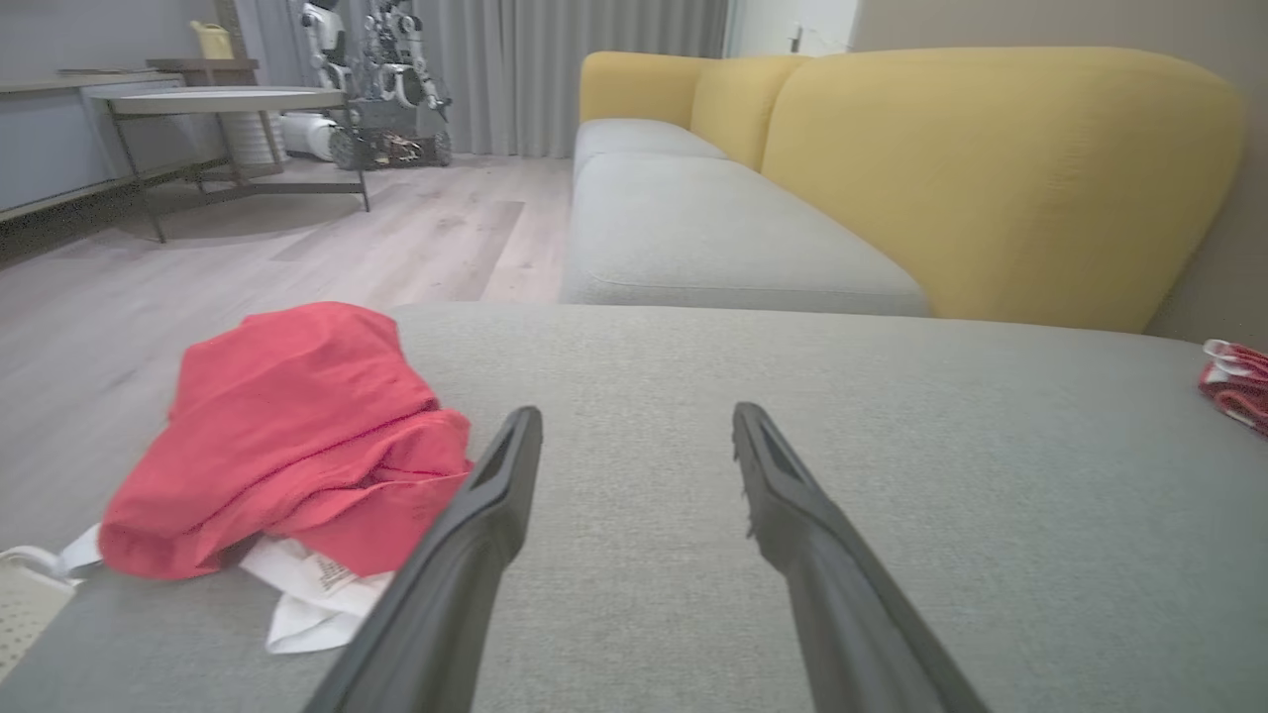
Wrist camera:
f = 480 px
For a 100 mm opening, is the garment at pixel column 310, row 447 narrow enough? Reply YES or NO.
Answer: NO.
